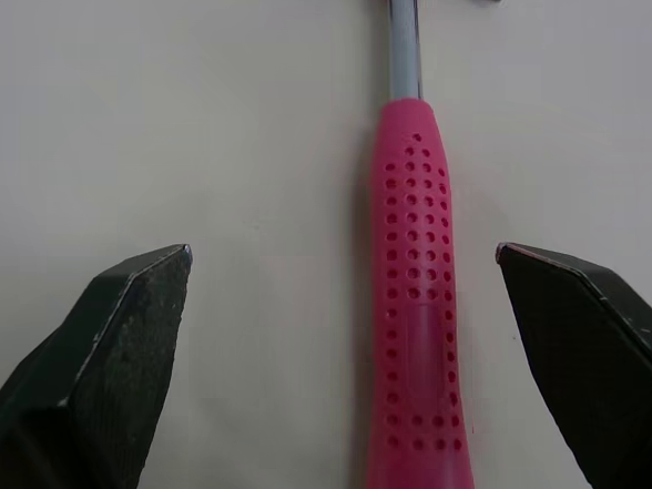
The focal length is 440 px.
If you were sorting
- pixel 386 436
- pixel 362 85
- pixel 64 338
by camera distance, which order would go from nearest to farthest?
pixel 64 338 → pixel 386 436 → pixel 362 85

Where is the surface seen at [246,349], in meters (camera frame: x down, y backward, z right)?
(0.027, -0.114, -0.021)

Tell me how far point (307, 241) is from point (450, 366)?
5.1cm

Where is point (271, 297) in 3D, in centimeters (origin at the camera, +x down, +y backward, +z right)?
(1.4, -11.9, -1.5)

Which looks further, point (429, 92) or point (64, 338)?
point (429, 92)

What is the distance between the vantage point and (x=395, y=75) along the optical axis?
5.28 inches

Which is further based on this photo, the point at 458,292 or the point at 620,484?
the point at 458,292

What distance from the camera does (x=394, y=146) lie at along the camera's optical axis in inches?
4.74

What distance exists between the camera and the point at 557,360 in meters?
0.076

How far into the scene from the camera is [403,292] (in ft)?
0.354

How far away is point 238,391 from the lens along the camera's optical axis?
0.110 metres

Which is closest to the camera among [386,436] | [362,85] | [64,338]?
[64,338]

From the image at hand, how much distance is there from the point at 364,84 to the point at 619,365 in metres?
0.111

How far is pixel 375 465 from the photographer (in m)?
0.100

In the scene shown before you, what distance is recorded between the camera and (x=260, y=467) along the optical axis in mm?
104

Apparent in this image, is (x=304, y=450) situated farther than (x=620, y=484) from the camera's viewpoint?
Yes

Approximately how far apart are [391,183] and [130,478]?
0.088 metres

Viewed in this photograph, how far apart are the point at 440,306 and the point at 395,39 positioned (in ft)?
0.285

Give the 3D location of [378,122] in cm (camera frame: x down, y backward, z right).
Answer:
(-3.9, -13.9, 1.7)

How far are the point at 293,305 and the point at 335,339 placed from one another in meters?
0.015

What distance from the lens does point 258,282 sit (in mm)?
121

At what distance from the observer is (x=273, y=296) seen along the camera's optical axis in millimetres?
119

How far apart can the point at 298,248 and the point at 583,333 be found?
7.6 cm
